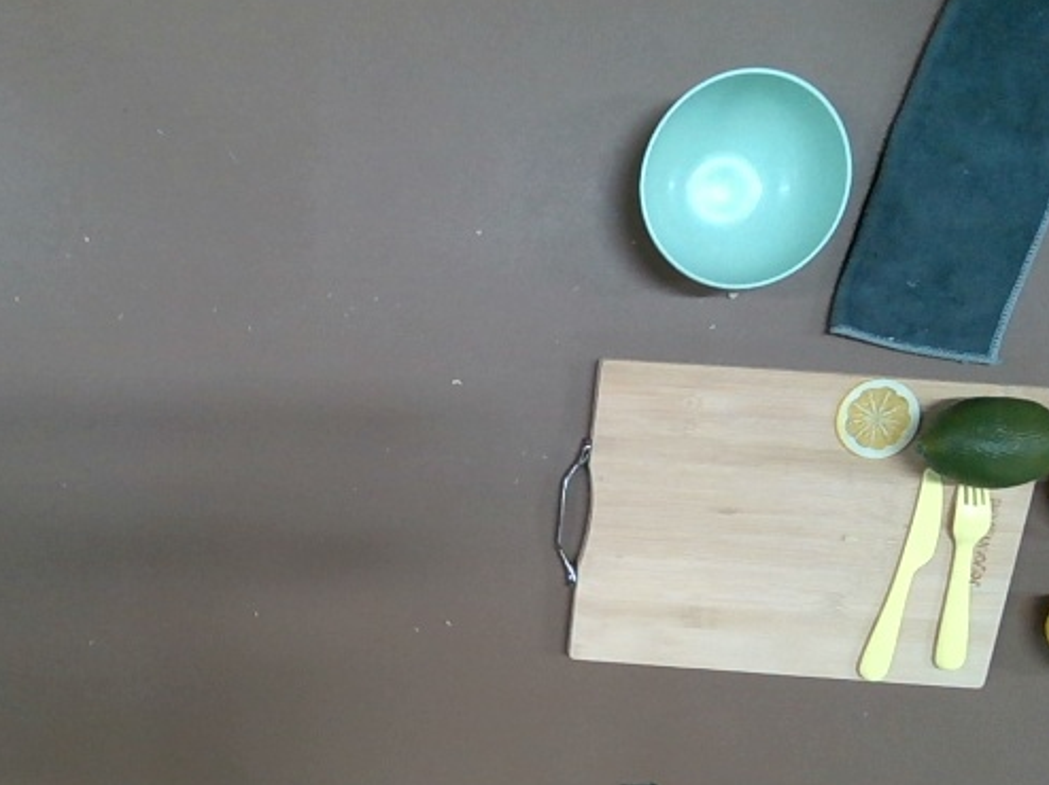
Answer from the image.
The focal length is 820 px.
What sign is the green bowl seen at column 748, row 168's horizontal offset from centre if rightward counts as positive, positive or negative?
positive
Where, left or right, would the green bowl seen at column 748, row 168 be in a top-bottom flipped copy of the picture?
right
